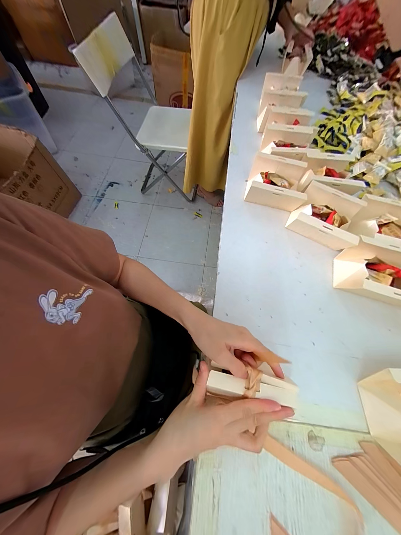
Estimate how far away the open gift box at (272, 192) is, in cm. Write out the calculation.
Opposite edges: (246, 184), (306, 198)
Physical size ≈ 15.9 cm
Apparent size = √((306 − 246)² + (198 − 184)²) = 62 px
Focal length ≈ 180 px
Depth = focal length × physical size / apparent size = 180 × 15.9 / 62 = 46.2 cm
